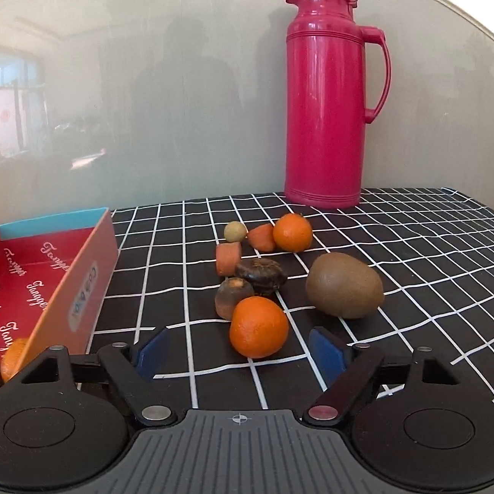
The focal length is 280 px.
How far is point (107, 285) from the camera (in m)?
0.256
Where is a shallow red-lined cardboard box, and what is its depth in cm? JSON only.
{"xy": [34, 278], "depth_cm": 26.1}
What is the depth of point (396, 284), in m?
0.247
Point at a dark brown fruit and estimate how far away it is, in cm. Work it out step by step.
Position in the image: (264, 273)
Opposite edges: (245, 259), (278, 288)
Size in the image = √((278 − 245)² + (288 − 259)²) = 44 px
Actual size ≈ 3.7 cm
Depth = focal length × actual size / size in the image = 280 × 3.7 / 44 = 23.5 cm
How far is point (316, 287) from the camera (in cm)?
20.1
